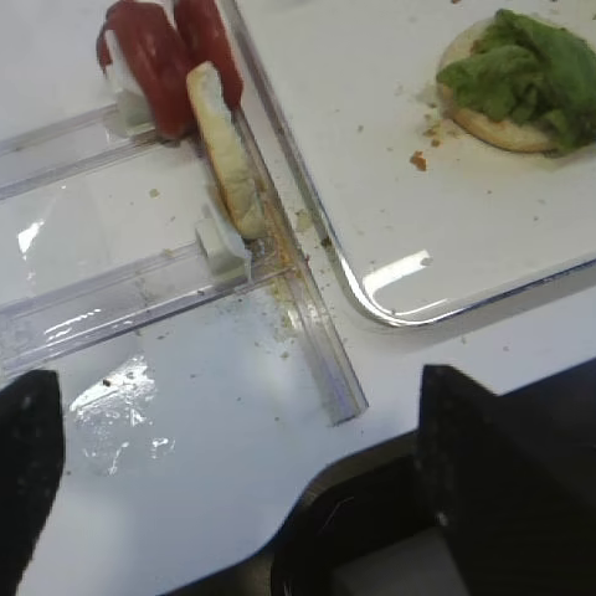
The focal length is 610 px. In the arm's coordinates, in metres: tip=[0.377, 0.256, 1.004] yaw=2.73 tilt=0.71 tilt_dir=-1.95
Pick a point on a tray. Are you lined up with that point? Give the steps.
Tray: at (435, 242)
Going straight down, the gripper lands at: (248, 451)
Error right in the image ~ 0.104 m
Error up in the image ~ 0.107 m
Image right, in the arm's axes = (cos(yaw), sin(yaw)) = (cos(2.73), sin(2.73)) = (-0.916, 0.400)
Image up, in the arm's axes = (-sin(yaw), cos(yaw)) = (-0.400, -0.916)
Move = error right * image right + error up * image up = 0.104 * (-0.916, 0.400) + 0.107 * (-0.400, -0.916) = (-0.138, -0.056) m
Goal = tip + move = (0.377, 0.256) + (-0.138, -0.056) = (0.239, 0.200) m
Distance to move = sqrt((-0.138)**2 + (-0.056)**2) = 0.149 m
Lined up (within 0.02 m)? 0.149 >= 0.02, so no
